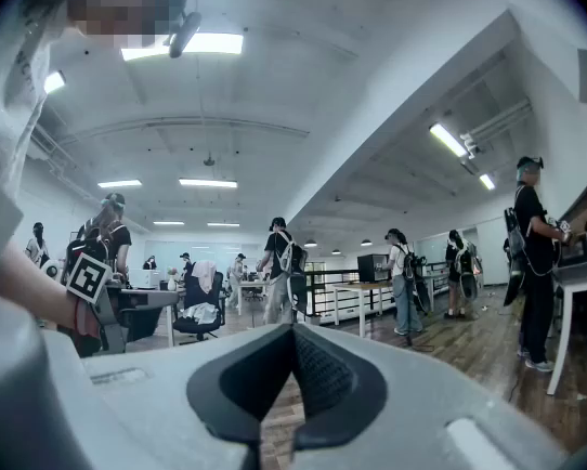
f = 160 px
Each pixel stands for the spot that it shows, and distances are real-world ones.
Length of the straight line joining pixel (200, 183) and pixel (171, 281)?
Pixel (171, 281) lies at a distance from pixel (200, 183) of about 2.11 m.
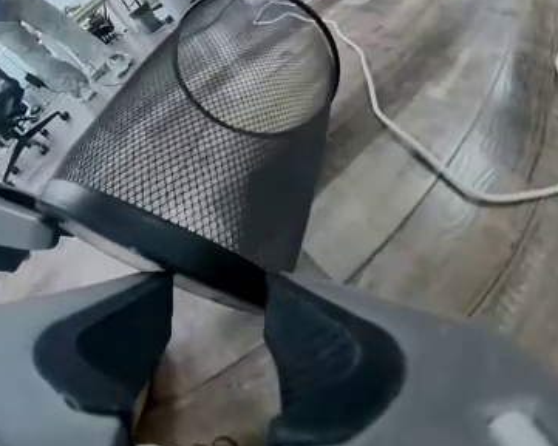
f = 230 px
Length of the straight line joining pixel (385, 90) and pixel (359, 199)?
Pixel (359, 199) lies at a distance from pixel (385, 90) of about 0.20 m.
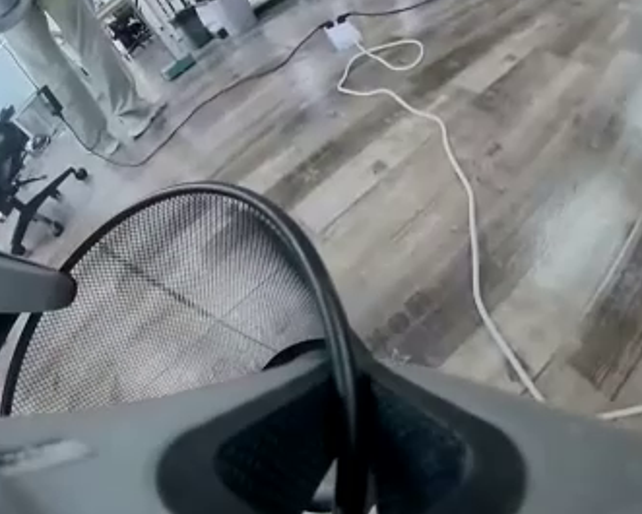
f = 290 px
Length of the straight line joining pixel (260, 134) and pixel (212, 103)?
Pixel (212, 103) lies at a distance from pixel (260, 134) of about 0.49 m.
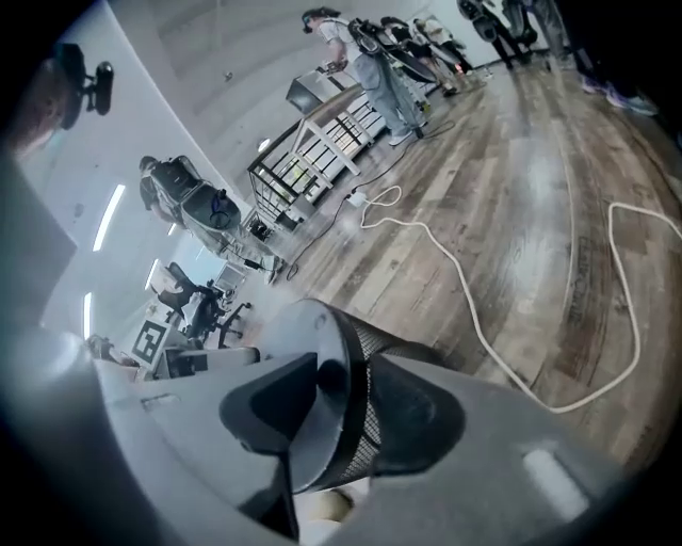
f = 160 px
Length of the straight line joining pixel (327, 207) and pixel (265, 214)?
Pixel (265, 214) lies at a distance from pixel (327, 207) of about 2.76 m.
